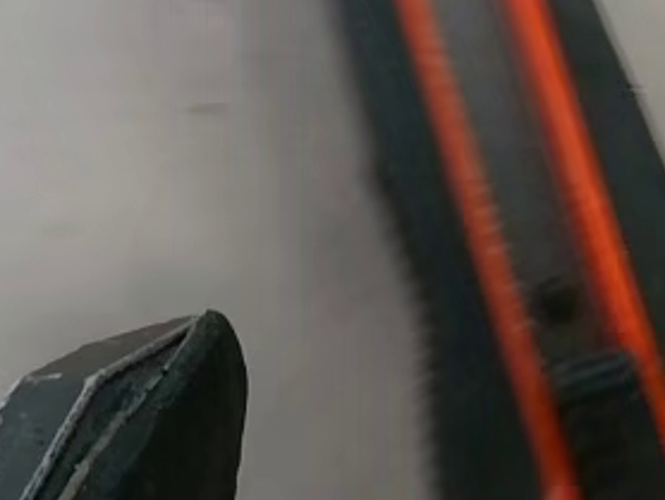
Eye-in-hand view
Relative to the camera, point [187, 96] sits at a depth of 11.6 cm.
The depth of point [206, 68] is 11.7 cm.
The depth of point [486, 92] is 10.9 cm.
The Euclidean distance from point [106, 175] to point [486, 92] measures 4.5 cm.
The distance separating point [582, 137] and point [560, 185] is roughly 0.6 cm.
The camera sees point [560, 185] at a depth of 10.5 cm.
